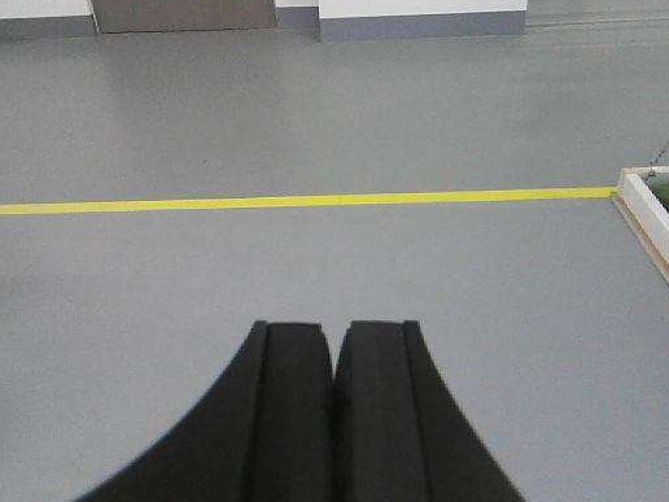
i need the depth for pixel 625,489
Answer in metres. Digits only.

1.07

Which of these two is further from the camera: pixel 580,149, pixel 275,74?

pixel 275,74

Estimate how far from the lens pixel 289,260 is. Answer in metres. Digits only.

1.61

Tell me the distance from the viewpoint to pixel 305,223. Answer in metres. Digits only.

1.74

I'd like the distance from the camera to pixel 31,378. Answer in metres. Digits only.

1.34

